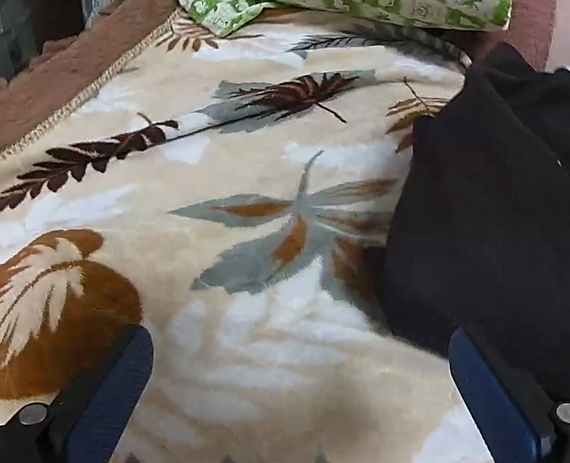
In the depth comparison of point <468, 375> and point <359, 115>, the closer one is point <468, 375>.
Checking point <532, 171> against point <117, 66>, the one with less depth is point <532, 171>.
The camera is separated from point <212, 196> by 0.28 m.
